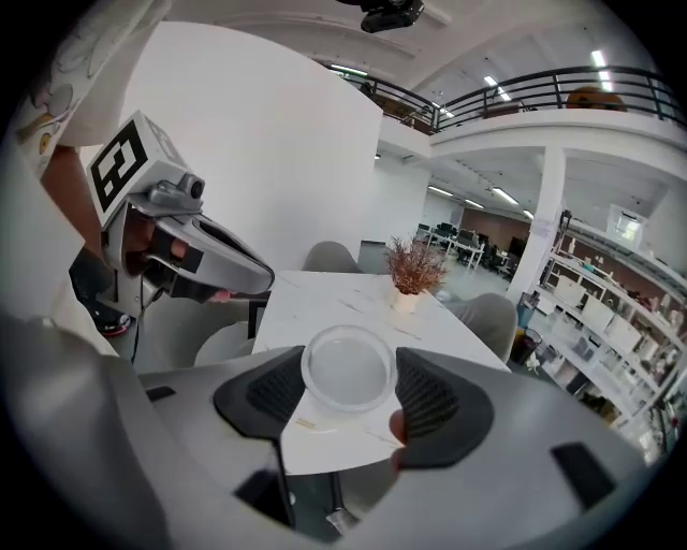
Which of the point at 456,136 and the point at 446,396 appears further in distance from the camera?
the point at 456,136

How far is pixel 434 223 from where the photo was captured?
469.6 cm

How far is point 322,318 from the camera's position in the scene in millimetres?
483

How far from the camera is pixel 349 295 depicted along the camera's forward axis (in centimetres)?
62.5

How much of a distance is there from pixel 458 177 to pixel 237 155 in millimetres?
4879

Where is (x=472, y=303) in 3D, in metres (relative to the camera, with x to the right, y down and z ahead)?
(0.750, 0.202, 0.815)

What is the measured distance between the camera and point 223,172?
0.964 metres

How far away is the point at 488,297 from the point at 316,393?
3.487ft

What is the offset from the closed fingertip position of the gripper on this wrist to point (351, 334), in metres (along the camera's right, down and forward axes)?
(0.010, -0.009, -0.002)

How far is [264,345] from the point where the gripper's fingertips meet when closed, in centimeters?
33.9

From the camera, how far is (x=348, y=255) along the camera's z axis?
112.8cm

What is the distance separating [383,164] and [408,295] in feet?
13.942

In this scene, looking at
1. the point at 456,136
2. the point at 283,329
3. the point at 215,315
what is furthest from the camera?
the point at 456,136

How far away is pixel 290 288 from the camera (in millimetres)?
605

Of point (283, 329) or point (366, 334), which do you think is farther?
point (283, 329)

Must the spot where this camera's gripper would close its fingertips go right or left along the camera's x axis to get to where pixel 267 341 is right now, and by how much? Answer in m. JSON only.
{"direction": "left", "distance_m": 0.193}

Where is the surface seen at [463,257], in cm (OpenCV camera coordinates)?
(382.3, -41.0, 466.3)

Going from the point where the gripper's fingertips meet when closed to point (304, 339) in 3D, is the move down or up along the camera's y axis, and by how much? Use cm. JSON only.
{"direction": "down", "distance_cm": 13.0}

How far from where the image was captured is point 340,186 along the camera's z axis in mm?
1330

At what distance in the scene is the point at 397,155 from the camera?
3.405 m

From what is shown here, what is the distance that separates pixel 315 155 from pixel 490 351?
5.269ft

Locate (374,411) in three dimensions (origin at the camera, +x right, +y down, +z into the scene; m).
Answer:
(0.052, 0.276, 0.252)

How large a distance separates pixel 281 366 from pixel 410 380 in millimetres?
71

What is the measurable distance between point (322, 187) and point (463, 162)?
142.63 inches

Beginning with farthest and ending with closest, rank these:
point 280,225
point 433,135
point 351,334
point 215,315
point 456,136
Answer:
point 433,135 > point 456,136 > point 280,225 > point 215,315 > point 351,334

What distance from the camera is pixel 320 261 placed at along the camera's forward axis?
1.019 meters

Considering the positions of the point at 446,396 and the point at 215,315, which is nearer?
the point at 446,396
